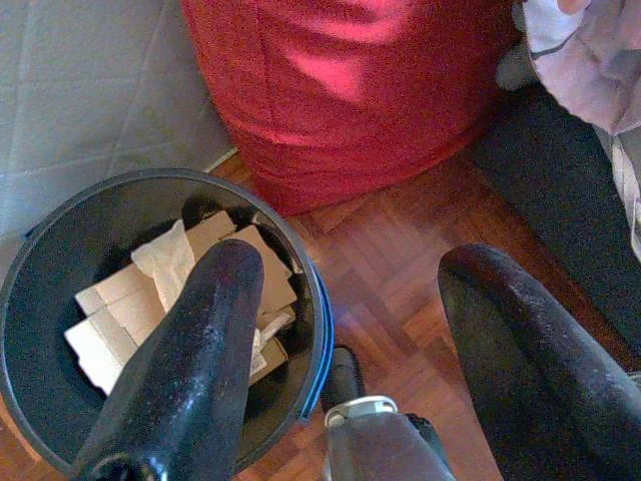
1. From the viewpoint of this shot, is point <333, 80> under 40 cm away?
Yes.
2. camera to point <375, 363> distance pls
Tell me briefly.
From the viewpoint of this photo, point <375, 363> is 64 cm away.
3. What depth would a depth sensor at the camera report for point <624, 96>? Tell me briefly.
In camera coordinates, point <624, 96> has a depth of 35 cm.
4. Is point <590, 312> at a shallower depth than point <315, 197>?
No.
5. Say how far point <375, 363> is from point <590, 312>. Tell me briefly.
As the crow flies, point <375, 363> to point <590, 312> is 37 cm.
6. From this vantage point, how far off is point <134, 154>? Tell me briefly.
Point <134, 154> is at a depth of 46 cm.
7. Calculate the distance from point <624, 96> to point <315, 197>. Tell me briefly.
Going straight from point <624, 96> to point <315, 197> covers 36 cm.
